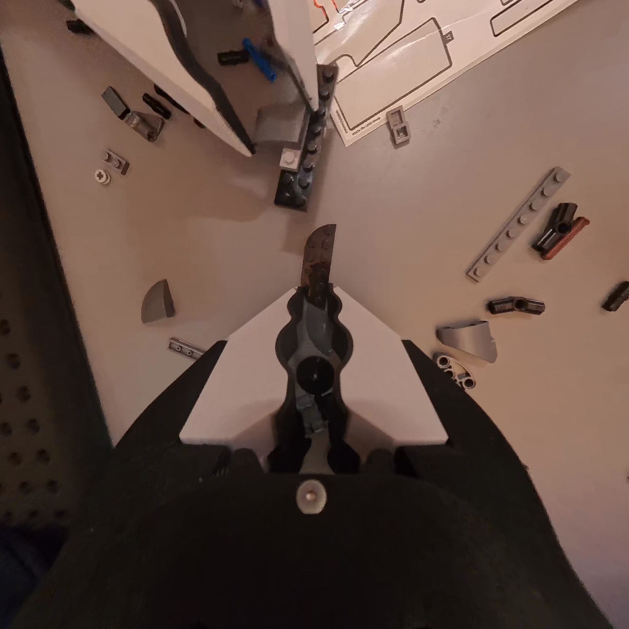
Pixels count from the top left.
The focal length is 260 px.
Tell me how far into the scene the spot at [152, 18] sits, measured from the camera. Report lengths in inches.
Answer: Maybe 3.3 in.
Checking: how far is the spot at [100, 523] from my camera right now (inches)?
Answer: It's roughly 1.9 in from the lens.
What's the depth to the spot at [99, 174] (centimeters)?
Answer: Looks like 16.2 cm.
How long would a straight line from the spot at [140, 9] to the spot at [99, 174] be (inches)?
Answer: Just about 4.4 in.
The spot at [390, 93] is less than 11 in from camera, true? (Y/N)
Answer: Y
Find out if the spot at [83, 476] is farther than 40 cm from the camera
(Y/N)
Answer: N
